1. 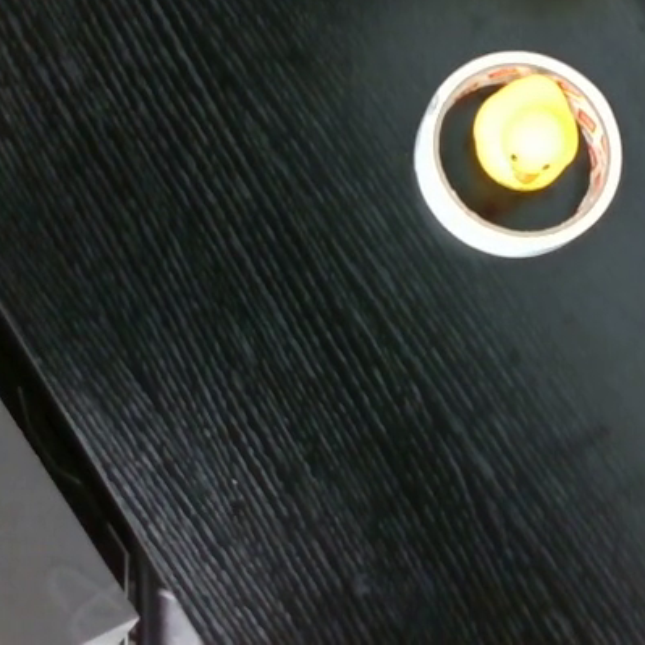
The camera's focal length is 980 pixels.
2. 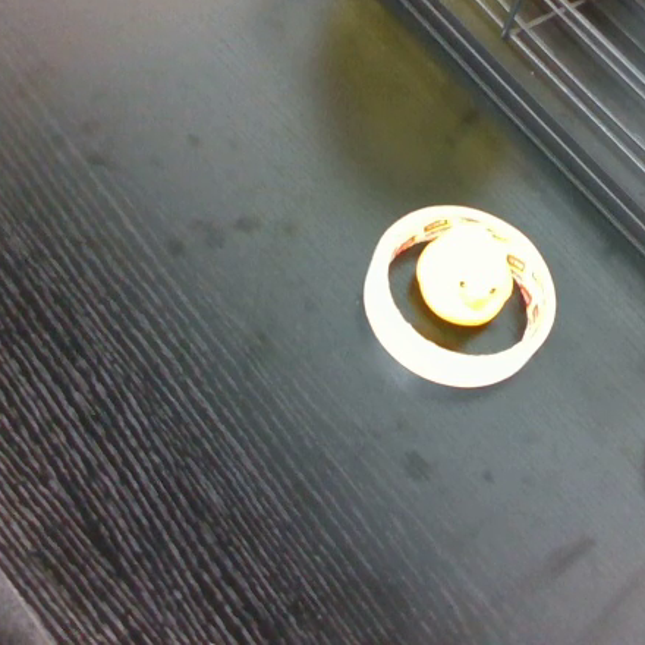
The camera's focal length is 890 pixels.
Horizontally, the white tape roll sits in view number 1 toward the right.
